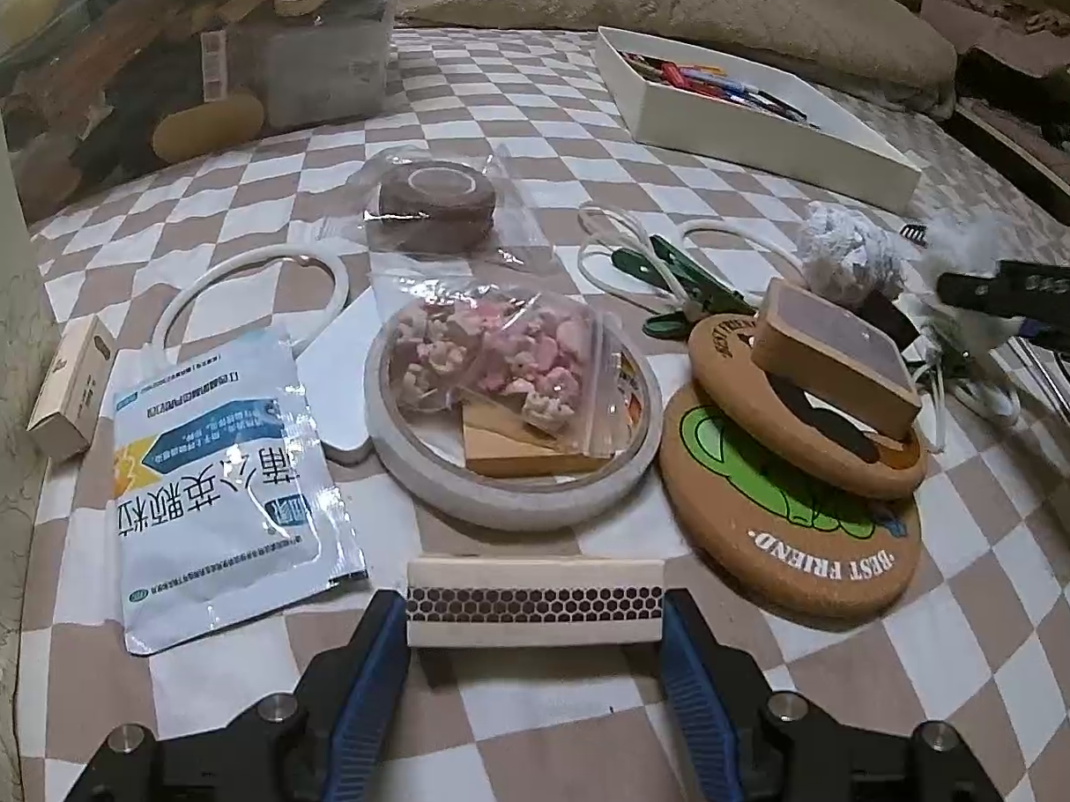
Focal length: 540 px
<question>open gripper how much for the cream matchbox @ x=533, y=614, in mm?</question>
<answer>roughly 19 mm</answer>
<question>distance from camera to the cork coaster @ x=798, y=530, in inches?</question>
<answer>It's roughly 5.3 in from the lens.</answer>
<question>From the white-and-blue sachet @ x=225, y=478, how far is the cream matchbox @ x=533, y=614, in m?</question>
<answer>Just about 0.088 m.</answer>
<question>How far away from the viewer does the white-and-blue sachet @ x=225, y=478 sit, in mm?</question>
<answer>128 mm from the camera.</answer>
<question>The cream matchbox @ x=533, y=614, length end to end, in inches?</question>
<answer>2.1 in.</answer>
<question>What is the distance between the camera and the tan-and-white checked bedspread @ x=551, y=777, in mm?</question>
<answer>102 mm, roughly.</answer>
